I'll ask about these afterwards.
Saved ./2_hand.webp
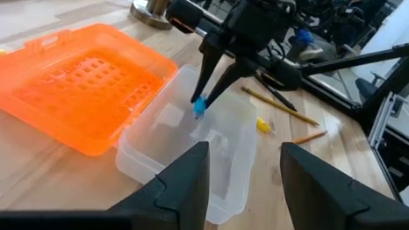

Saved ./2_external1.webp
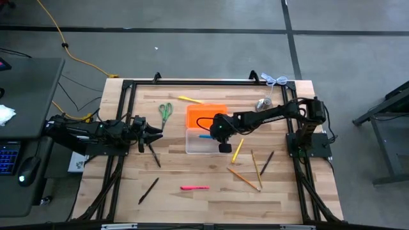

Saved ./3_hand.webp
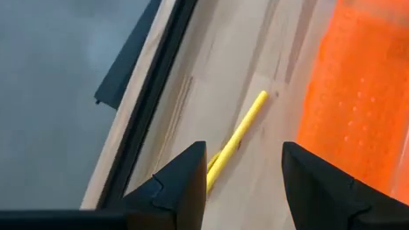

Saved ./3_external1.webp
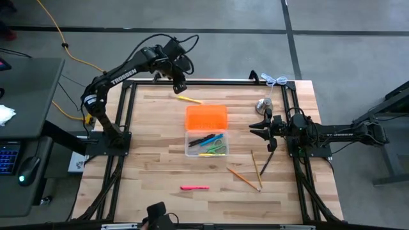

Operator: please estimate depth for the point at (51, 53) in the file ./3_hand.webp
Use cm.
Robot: 146.1 cm
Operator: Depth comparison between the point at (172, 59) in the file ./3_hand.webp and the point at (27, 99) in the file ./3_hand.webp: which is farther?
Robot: the point at (27, 99) in the file ./3_hand.webp
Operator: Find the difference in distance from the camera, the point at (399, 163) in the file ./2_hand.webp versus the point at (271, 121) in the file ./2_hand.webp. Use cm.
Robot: 24.7 cm
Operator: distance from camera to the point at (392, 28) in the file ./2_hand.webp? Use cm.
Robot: 361.8 cm
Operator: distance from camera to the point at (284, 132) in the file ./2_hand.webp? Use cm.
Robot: 50.7 cm
